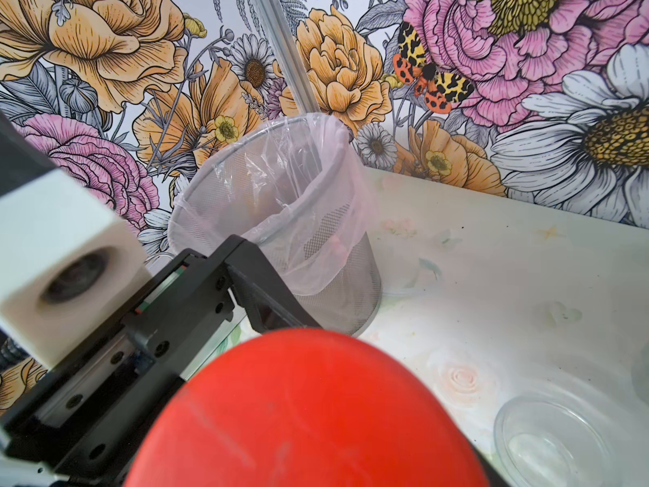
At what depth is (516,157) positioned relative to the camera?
0.480 m

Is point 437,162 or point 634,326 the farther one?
point 437,162

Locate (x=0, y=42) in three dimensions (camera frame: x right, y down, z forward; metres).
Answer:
(-0.485, -0.280, 0.397)

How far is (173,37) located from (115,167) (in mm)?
262

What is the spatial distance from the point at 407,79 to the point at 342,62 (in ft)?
0.525

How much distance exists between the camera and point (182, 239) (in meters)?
0.346

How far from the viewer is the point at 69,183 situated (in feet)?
0.231

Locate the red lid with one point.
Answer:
[309, 413]

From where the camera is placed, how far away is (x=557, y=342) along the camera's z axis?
14.37 inches

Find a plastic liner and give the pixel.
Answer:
(280, 210)

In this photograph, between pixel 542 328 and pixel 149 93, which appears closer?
pixel 542 328

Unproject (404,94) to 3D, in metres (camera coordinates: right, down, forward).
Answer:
(0.154, -0.270, 0.550)

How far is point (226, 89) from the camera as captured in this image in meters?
0.621

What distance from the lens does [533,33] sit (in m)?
0.365

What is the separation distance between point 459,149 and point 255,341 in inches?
23.22

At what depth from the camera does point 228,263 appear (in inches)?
5.68

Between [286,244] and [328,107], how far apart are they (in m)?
0.572

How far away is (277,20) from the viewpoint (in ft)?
2.065

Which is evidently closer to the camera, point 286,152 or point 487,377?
point 487,377
